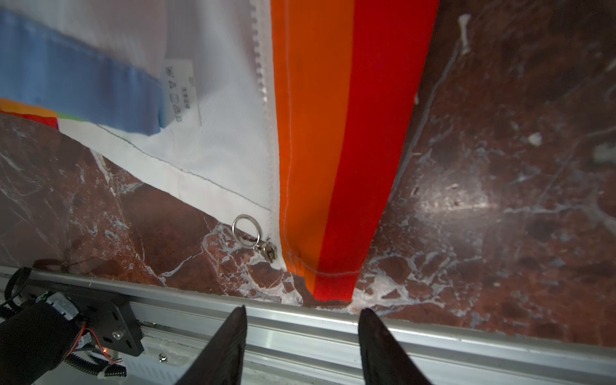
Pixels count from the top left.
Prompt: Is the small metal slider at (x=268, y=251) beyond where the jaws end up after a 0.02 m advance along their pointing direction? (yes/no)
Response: Yes

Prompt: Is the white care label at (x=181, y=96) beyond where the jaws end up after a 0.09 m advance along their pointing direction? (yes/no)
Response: No

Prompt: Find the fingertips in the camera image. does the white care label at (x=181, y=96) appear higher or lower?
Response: Higher

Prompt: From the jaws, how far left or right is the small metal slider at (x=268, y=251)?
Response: Left: 0.02 m

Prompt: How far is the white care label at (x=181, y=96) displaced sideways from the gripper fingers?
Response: Left: 0.06 m

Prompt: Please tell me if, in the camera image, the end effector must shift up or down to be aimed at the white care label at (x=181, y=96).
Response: Up

